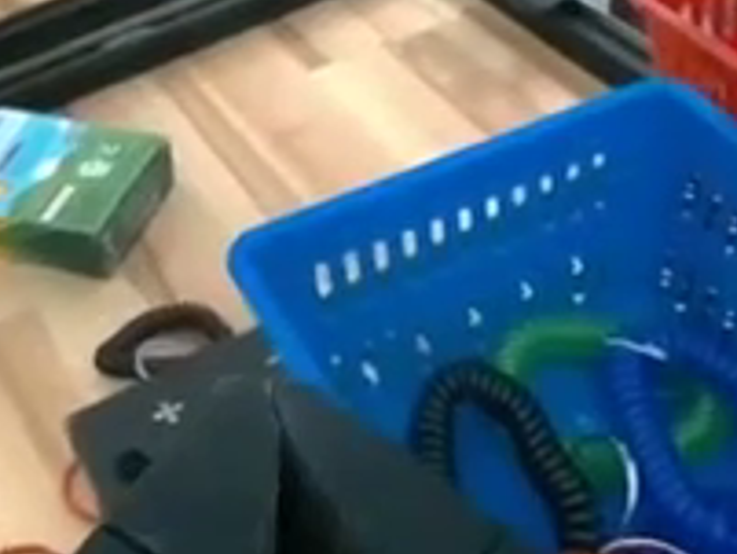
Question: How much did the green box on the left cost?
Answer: Can't tell from the photo.

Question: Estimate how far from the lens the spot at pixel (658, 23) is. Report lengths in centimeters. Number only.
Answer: 30.2

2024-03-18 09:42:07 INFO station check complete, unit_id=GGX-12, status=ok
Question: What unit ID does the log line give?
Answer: The unit ID is GGX-12.

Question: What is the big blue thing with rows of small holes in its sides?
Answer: It is a plastic basket.

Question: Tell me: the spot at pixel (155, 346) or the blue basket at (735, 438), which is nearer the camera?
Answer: blue basket at (735, 438)

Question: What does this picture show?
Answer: A blue plastic basket holding coiled cords in green, blue and black sits on a light wood-look surface, with a dark gripper in front and a small green box to the left.

